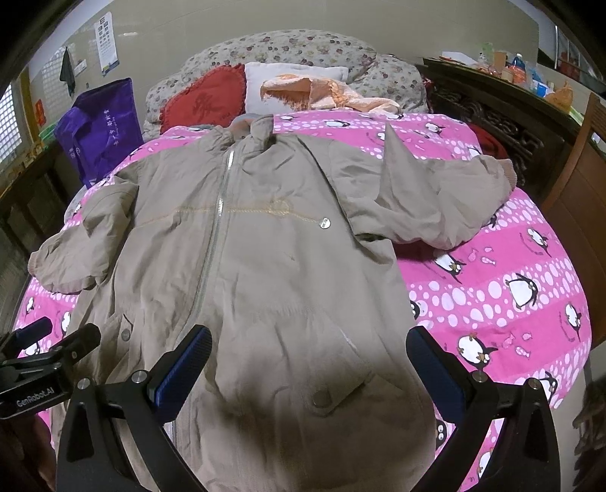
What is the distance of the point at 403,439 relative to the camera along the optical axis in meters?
0.13

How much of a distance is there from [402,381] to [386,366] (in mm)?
20

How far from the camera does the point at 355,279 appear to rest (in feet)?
0.81

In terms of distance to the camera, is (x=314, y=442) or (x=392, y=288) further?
(x=392, y=288)

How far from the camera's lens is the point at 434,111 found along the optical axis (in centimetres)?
88.5

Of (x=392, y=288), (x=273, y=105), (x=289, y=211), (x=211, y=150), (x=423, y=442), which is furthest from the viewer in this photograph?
(x=273, y=105)

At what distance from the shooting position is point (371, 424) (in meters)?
0.14

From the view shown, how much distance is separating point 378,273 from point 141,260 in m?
0.29

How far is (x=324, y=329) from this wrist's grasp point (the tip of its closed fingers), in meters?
0.09

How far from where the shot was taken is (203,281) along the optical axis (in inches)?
9.41

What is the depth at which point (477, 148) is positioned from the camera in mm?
432

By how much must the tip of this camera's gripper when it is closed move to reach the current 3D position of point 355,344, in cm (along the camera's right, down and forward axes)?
(4.3, 4.1, 6.9)

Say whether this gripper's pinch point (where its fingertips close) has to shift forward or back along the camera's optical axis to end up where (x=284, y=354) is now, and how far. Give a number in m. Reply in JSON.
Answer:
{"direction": "forward", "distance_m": 0.062}

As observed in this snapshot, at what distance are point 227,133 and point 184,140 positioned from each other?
13.7 centimetres

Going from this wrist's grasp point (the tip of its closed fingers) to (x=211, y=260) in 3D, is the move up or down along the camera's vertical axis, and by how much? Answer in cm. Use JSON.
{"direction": "up", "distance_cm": 3.4}

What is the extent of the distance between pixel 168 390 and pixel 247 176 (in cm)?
31.4

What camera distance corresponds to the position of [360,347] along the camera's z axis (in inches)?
7.70

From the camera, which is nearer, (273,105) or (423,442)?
(423,442)

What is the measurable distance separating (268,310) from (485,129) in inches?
38.62

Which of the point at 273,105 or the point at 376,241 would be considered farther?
the point at 273,105

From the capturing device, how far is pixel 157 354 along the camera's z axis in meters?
0.17

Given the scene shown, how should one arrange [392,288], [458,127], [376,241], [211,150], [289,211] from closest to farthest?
[392,288]
[376,241]
[289,211]
[211,150]
[458,127]

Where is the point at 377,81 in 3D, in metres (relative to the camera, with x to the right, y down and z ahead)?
(0.293, -0.743, 0.730)

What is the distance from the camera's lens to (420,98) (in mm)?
767

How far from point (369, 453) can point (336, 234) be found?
0.24 metres

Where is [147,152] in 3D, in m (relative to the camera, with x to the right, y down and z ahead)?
(-0.348, -0.233, 0.379)

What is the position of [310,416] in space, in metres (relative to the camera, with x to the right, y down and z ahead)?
(0.003, 0.126, 0.156)
